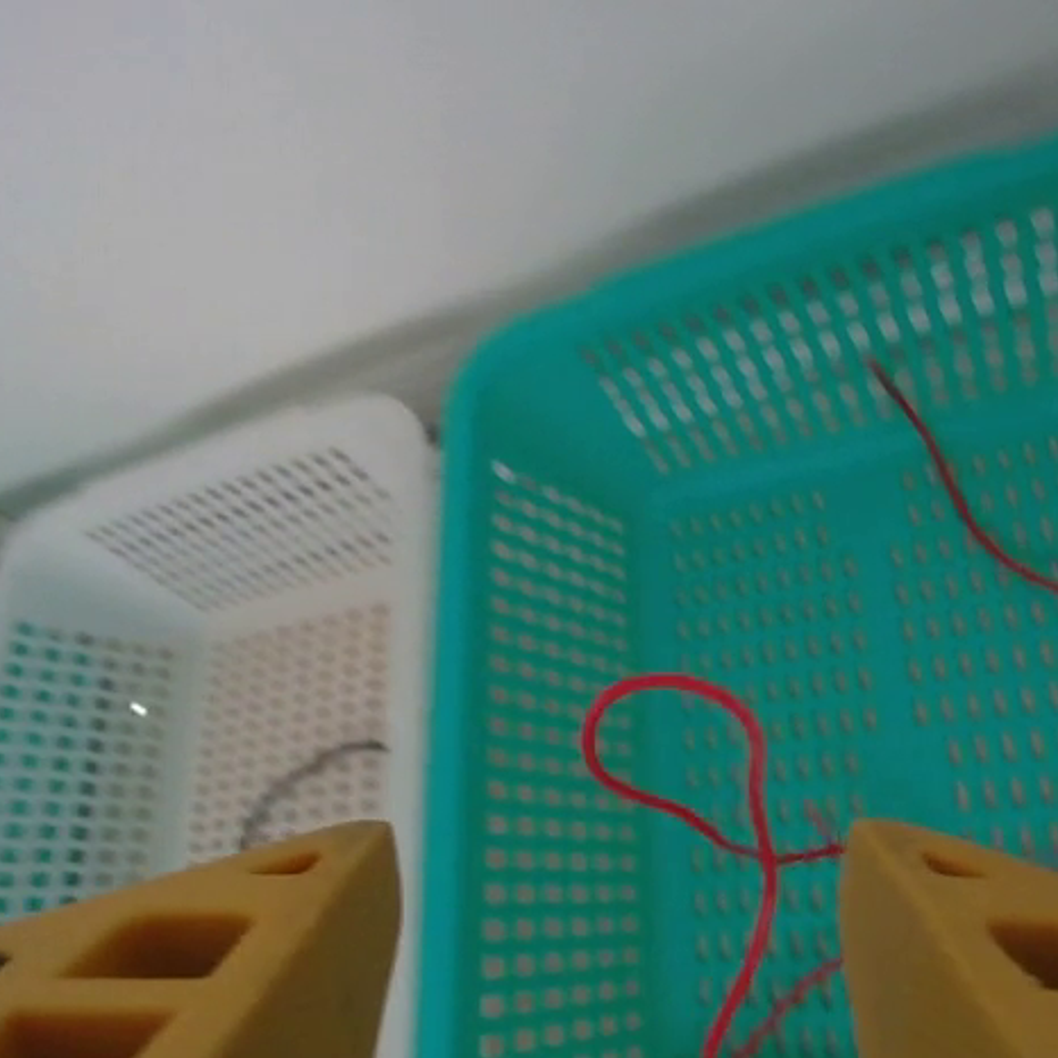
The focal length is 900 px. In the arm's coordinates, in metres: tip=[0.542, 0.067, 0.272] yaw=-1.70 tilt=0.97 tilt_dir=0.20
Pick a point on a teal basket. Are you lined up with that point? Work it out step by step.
Teal basket: pixel (691, 486)
Going straight down, the gripper lands at: (944, 917)
Gap right in the image ≈ -0.081 m
Gap up in the image ≈ 0.174 m
Image right, in the arm's axes = (cos(yaw), sin(yaw)) = (cos(-1.70), sin(-1.70)) = (-0.129, -0.992)
Image up, in the arm's axes = (-sin(yaw), cos(yaw)) = (0.992, -0.129)
Move = gap right · image right + gap up · image up = -0.081 · (-0.129, -0.992) + 0.174 · (0.992, -0.129) = (0.183, 0.058) m
Goal = tip + move = (0.542, 0.067) + (0.183, 0.058) = (0.725, 0.125) m
Length of the move = √(0.183² + 0.058²) = 0.192 m
Lined up (within 0.02 m)? 0.192 ≥ 0.02, so no
